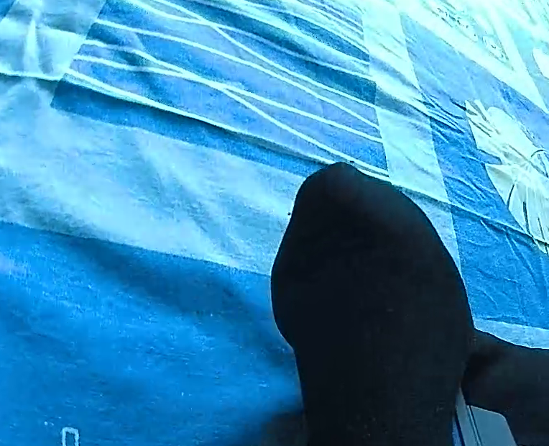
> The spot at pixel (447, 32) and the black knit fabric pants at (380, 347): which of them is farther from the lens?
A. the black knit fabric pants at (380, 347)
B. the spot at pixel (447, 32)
B. the spot at pixel (447, 32)
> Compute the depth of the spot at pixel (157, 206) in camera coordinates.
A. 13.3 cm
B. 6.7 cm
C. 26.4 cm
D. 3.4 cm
A. 13.3 cm
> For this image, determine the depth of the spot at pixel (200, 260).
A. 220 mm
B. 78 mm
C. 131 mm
C. 131 mm
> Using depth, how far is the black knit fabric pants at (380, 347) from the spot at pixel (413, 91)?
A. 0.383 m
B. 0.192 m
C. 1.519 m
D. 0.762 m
B. 0.192 m
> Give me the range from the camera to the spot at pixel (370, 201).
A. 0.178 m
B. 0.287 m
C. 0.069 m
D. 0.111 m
D. 0.111 m
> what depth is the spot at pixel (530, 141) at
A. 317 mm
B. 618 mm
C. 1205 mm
A. 317 mm
